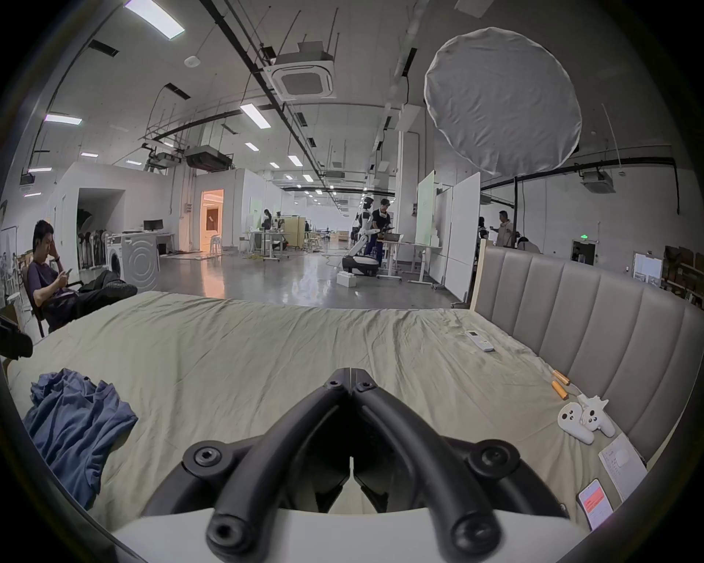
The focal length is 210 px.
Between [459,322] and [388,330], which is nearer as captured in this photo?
[388,330]

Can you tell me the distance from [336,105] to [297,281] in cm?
574.9

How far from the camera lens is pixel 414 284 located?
370.6 cm

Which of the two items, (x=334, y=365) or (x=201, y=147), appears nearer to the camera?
(x=334, y=365)

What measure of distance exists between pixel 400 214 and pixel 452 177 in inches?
104.23

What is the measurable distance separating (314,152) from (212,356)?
8.41 metres

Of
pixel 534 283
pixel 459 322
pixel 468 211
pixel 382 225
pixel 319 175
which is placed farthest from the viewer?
pixel 319 175

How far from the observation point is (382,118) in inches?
189.84

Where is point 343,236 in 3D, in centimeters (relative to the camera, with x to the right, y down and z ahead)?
(-28.9, -152.1, 688.7)

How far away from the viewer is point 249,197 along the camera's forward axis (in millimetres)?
6463

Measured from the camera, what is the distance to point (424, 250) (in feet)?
12.72

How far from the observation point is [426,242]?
12.212 feet

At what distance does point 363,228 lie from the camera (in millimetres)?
3943

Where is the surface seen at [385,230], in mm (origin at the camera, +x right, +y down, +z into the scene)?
(668, -1047, 4122)

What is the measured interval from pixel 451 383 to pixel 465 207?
283.1cm

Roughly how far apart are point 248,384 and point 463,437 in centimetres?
48.0

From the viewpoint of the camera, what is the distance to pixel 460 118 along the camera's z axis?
0.77 meters

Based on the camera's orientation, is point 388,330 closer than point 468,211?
Yes

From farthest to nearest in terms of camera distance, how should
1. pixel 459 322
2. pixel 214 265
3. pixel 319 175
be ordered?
pixel 319 175 → pixel 214 265 → pixel 459 322

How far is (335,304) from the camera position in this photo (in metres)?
2.49

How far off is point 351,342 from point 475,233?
2382 millimetres

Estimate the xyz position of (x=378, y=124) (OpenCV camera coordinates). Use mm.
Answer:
(850, -5092, 5479)

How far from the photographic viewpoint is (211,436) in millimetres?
246
